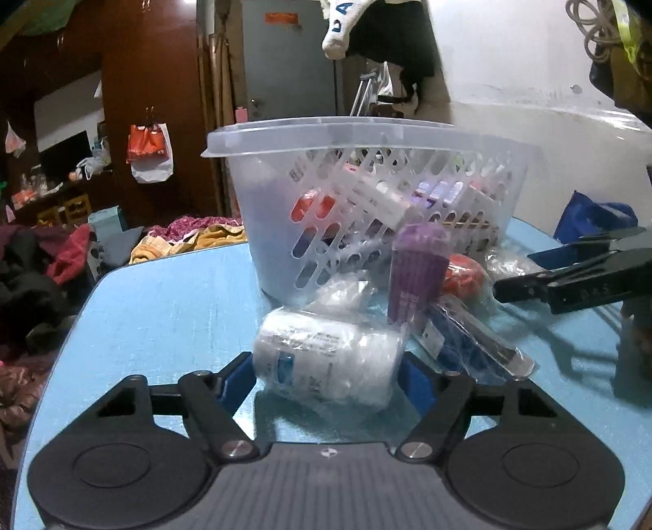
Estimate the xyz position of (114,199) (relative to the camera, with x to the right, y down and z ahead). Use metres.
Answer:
(-1.641, -0.701, 1.871)

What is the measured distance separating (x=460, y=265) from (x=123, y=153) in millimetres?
2407

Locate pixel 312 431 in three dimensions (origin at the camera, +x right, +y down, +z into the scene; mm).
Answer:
(-7, 72, 142)

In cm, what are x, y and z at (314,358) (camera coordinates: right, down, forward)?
(-0.5, 3.0, 13.2)

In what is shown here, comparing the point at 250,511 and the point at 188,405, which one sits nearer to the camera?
the point at 250,511

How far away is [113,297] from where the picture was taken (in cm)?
24.4

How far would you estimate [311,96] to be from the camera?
2.193m

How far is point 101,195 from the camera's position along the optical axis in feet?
5.966

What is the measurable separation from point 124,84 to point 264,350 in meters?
2.450

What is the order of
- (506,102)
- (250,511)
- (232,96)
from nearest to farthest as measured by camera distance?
(250,511) → (506,102) → (232,96)

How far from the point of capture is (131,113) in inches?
62.41

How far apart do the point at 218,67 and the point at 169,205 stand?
1221mm

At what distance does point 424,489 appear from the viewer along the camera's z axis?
0.045m

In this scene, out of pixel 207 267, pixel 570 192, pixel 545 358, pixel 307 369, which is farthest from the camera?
pixel 570 192

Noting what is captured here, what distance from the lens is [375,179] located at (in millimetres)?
186

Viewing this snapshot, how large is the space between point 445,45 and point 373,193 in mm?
1232

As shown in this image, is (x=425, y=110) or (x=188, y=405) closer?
(x=188, y=405)

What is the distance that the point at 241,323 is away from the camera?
21.5cm

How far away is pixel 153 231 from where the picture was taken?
104.6 cm

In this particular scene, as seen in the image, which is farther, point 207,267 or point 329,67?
point 329,67

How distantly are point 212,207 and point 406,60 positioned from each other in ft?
5.642

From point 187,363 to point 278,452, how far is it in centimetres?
14.8

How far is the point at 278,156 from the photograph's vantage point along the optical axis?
6.43 inches
